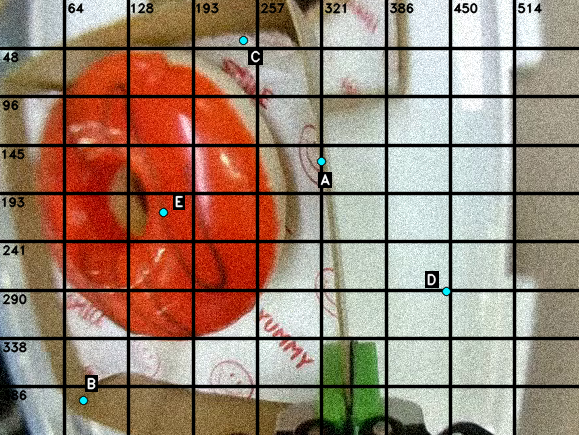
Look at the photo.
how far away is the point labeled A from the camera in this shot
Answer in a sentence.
By my estimate, the point labeled A is 0.124 metres from the camera.
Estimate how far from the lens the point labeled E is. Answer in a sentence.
The distance from the camera to the point labeled E is 0.122 metres.
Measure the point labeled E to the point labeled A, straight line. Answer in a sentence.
Taking depth into account, the point labeled E and the point labeled A are 0.043 metres apart.
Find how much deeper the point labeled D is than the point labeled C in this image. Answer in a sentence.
Behind the point labeled C, at a greater camera distance, sits the point labeled D, by 0.111 metres.
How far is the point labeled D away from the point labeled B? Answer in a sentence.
A straight line from the point labeled D to the point labeled B would be 0.189 metres long.
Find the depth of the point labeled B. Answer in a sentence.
From where the picture was taken, the point labeled B is about 0.181 metres away.
